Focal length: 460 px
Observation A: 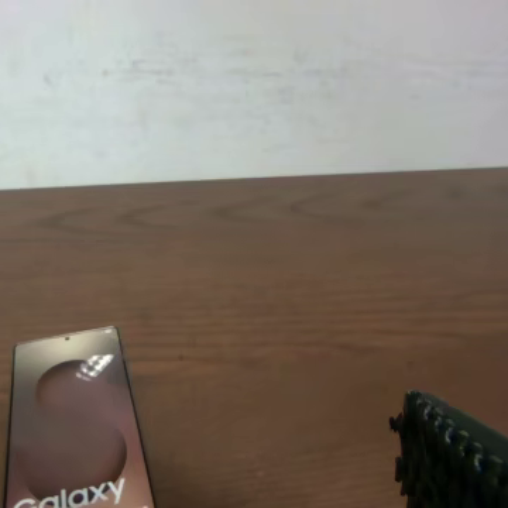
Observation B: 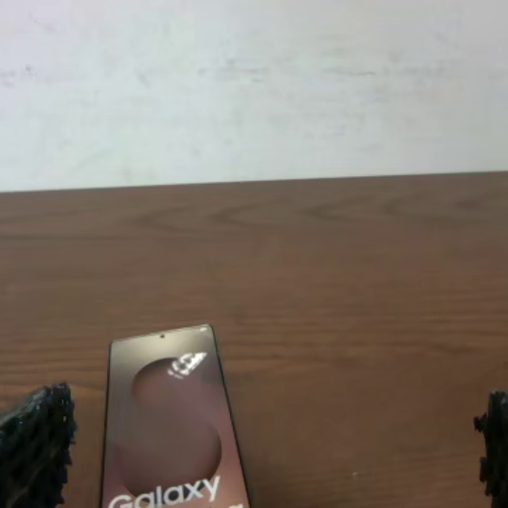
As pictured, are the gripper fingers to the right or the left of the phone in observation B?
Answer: right
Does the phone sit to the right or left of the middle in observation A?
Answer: left
